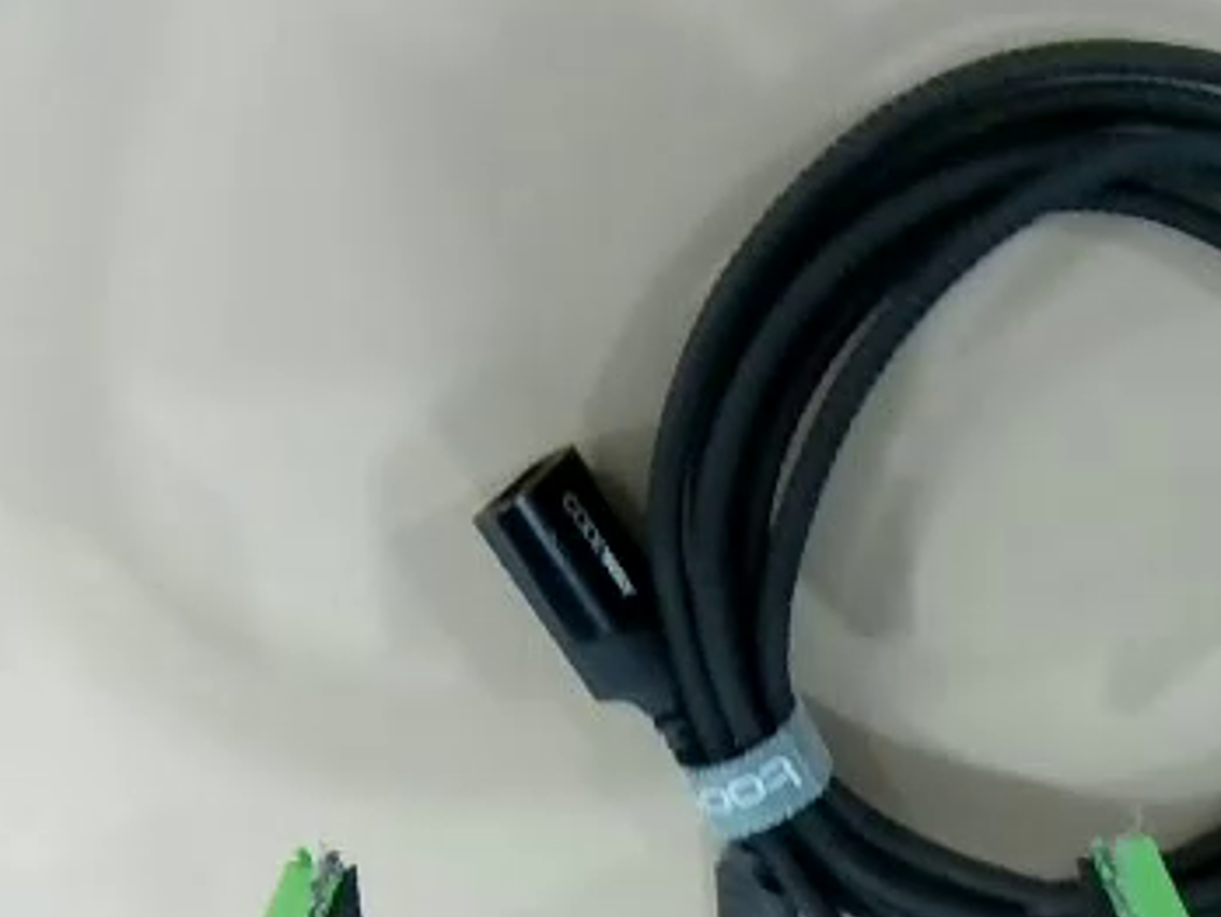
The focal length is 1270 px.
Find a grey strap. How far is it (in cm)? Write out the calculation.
Pixel: (757, 782)
Endpoints: (704, 818), (823, 745)
Apparent size = sqrt((823 - 704)^2 + (818 - 745)^2) = 140 px
True size: about 1.9 cm
Distance from the camera = focal length * true size / apparent size = 1270 * 1.9 / 140 = 17.2 cm
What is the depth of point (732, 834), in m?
0.167
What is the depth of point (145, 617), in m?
0.175
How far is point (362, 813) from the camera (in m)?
0.187
